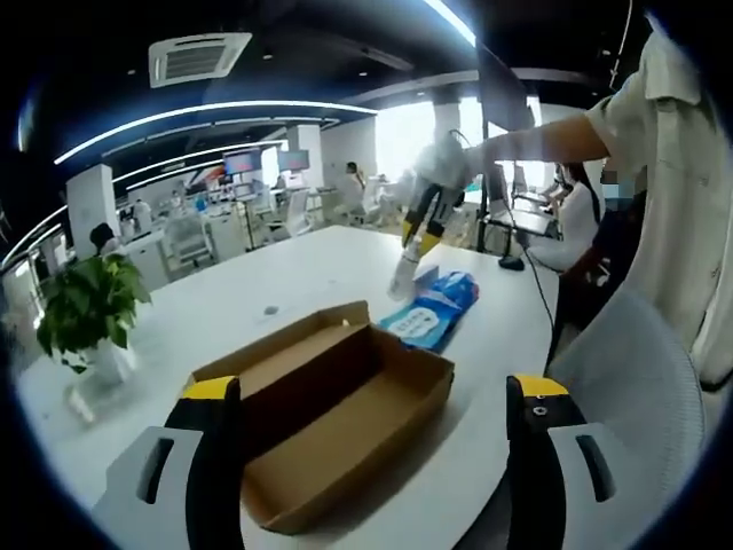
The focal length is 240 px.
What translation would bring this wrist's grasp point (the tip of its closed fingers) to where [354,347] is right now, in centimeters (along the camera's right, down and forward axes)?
(-2.9, 6.3, 23.2)

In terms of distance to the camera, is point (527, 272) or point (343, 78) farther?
point (343, 78)

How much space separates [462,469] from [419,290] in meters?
0.418

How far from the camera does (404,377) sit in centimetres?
35.8

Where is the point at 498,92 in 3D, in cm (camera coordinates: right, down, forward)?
(54.4, -79.6, 73.8)

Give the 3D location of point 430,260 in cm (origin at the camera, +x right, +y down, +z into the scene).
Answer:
(19.0, -4.3, 82.9)

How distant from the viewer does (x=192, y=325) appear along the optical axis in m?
0.511

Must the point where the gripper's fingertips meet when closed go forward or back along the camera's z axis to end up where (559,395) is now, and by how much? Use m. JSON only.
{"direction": "back", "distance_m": 0.053}

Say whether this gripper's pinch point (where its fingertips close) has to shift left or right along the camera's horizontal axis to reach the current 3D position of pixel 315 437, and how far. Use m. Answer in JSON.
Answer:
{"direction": "left", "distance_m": 0.080}

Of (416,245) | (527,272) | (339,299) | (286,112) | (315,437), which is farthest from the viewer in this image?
(286,112)

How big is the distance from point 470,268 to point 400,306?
31.6 cm

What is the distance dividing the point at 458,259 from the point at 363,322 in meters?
0.546

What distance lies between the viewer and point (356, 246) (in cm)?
100.6

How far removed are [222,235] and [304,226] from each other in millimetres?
1091

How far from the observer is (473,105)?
3.769 metres

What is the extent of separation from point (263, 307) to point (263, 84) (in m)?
4.112

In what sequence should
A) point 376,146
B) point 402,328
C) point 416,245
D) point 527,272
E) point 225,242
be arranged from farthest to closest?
point 376,146 → point 225,242 → point 527,272 → point 402,328 → point 416,245

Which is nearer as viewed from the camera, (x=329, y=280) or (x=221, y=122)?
(x=329, y=280)

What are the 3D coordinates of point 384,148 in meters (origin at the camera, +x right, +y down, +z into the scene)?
(0.211, -2.986, 5.260)

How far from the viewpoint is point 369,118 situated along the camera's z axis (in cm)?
515.7

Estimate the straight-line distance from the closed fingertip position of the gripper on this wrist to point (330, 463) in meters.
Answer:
0.227

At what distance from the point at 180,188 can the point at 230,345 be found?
20.379 feet

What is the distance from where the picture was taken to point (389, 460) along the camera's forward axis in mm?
226

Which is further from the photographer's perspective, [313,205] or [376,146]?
[376,146]

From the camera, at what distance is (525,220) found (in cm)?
93.4

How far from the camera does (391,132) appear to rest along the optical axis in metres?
5.032

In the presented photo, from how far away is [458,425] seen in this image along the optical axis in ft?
0.909
